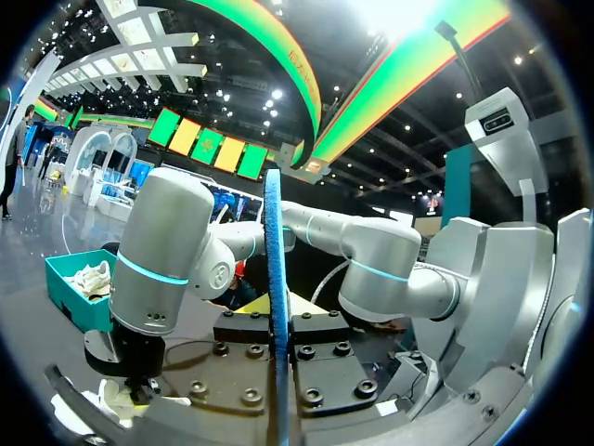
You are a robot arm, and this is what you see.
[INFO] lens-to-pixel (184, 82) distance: 437 centimeters
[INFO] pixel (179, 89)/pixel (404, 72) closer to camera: pixel (404, 72)
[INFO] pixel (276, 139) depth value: 698 centimeters
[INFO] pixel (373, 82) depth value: 300 centimeters
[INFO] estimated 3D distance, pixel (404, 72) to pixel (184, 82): 600 centimeters
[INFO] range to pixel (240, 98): 532 centimeters
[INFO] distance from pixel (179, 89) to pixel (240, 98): 215 centimeters
